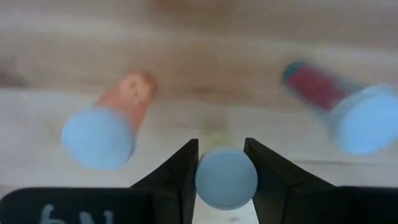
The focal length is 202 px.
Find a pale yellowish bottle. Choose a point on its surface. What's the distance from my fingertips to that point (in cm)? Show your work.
Where the fingertips would meet: pixel (219, 147), depth ~ 10.9 cm
Pale yellowish bottle: pixel (226, 177), depth ~ 7.9 cm
Ahead = object depth - fingertip depth = 7.9 - 10.9 = -3.0 cm
Right of the fingertips ~ 0.0 cm
Down from the fingertips ~ 0.7 cm
Distance = sqrt(ahead**2 + right**2 + down**2) = sqrt((-3.0)**2 + 0.0**2 + 0.7**2) = 3.1 cm
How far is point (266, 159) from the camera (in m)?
0.08
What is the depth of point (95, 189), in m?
0.04
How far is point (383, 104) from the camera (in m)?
0.07
